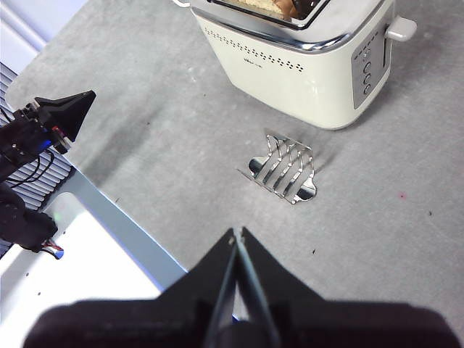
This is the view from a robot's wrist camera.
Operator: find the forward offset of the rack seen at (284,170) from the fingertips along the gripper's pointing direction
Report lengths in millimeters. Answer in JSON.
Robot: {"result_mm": 351}
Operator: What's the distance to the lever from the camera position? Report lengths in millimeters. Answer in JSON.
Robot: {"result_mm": 361}
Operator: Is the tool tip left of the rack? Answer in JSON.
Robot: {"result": true}
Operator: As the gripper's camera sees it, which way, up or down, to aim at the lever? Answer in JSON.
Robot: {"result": "up"}
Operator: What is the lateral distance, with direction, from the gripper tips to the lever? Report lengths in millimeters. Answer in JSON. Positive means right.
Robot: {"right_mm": 179}
